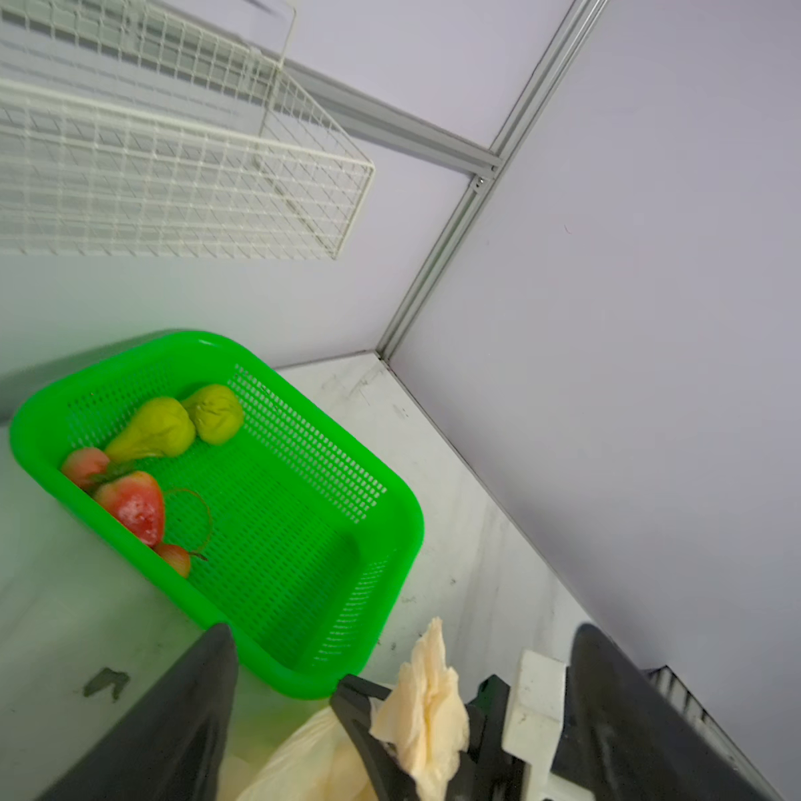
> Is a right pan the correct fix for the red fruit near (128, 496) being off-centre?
No
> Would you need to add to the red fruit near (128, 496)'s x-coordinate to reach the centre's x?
Yes
